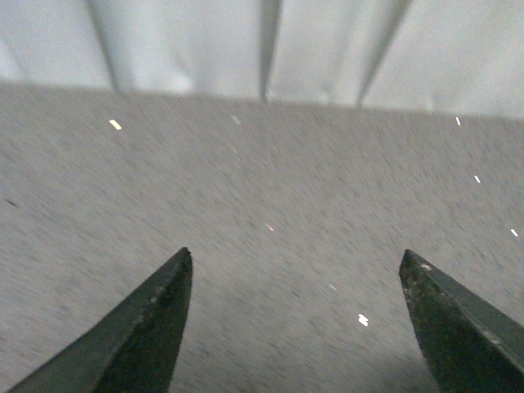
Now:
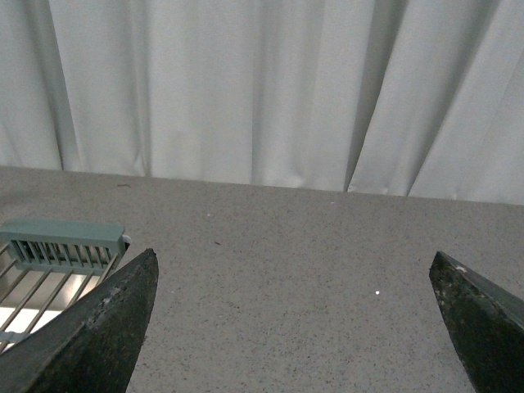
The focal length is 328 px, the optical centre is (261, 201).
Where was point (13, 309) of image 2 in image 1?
out of view
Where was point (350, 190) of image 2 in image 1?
[268, 96]
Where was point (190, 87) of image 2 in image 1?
out of view
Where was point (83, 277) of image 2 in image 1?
out of view
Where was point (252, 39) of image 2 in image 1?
out of view
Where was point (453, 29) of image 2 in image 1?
out of view
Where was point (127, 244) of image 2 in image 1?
out of view
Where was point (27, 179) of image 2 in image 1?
out of view
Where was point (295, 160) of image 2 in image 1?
[170, 47]
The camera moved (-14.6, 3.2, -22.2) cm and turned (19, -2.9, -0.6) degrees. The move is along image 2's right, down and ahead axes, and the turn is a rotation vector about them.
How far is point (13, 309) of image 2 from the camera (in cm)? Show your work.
Same point in image 1: out of view, so can't triangulate
Depth by eye ≈ 43.1 cm
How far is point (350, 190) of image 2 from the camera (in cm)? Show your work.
Same point in image 1: (268, 96)
Lens distortion: small
Corrected for the turn = (268, 96) rotated by (-19, 2.9, 0.6) degrees = (285, 208)
Shift in x = 285 − 350 = -65 px
Pixels from centre = 285 − 261 = 24 px
Depth = (focal length × move right − pixels from centre × move ahead) ÷ shift = (328 × (-14.6) − 24 × (-22.2)) ÷ (-65) = (-4788.8 − (-532.8)) ÷ (-65) = -4256 ÷ (-65) = 65.5 cm
